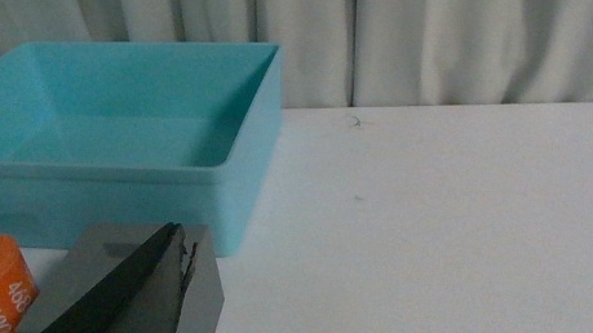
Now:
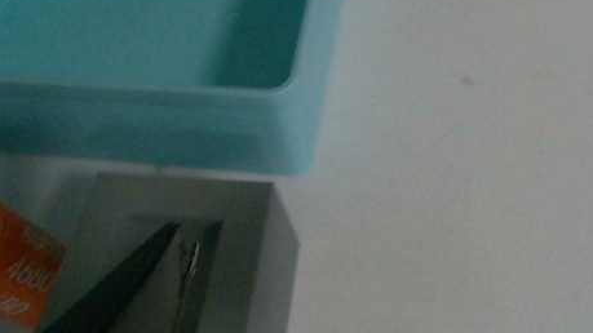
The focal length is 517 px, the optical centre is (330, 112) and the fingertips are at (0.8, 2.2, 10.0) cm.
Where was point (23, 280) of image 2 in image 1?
[15, 301]
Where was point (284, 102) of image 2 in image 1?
[223, 177]
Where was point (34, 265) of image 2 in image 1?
[25, 292]
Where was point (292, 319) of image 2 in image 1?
out of view
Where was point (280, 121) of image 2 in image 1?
[219, 195]
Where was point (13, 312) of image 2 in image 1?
out of view
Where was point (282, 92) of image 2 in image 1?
[222, 168]
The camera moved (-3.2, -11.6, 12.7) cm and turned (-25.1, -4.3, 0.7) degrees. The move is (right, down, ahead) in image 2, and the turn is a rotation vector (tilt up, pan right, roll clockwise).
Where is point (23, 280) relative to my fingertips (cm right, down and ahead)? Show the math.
Match in image 1: (15, 301)
Lens distortion: small
Corrected for the turn = (15, 301) rotated by (25.1, 4.3, -0.7) degrees = (83, 67)
Parallax in y = 67 - 280 = -213 px
Pixels from centre = 67 - 112 = -45 px
Depth = (focal length * move down - pixels from centre * move ahead) / parallax = (517 * (-11.6) - (-45) * 12.7) / (-213) = (-5997.2 - (-571.5)) / (-213) = -5425.7 / (-213) = 25.5 cm
Right of the camera ~ -15.3 cm
Down from the camera ~ 8.4 cm
Offset = (right, down, depth) - fingertips = (-15.3, 8.4, 25.5) - (0.8, 2.2, 10.0) = (-16.1, 6.2, 15.5) cm
Between the fingers? no
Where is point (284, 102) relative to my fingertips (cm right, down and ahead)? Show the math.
Match in image 1: (223, 177)
Lens distortion: small
Corrected for the turn = (223, 177) rotated by (25.1, 4.3, -0.7) degrees = (259, -54)
Parallax in y = -54 - 102 = -156 px
Pixels from centre = -54 - 112 = -166 px
Depth = (focal length * move down - pixels from centre * move ahead) / parallax = (517 * (-11.6) - (-166) * 12.7) / (-156) = (-5997.2 - (-2108.2)) / (-156) = -3889 / (-156) = 24.9 cm
Right of the camera = (x - centre x) * depth / focal length = (284 - 330) * 24.9 / 517 = -2.2 cm
Down from the camera = (y - centre y) * depth / focal length = (102 - 112) * 24.9 / 517 = -0.5 cm
Offset = (right, down, depth) - fingertips = (-2.2, -0.5, 24.9) - (0.8, 2.2, 10.0) = (-3.0, -2.7, 14.9) cm
Between the fingers? no
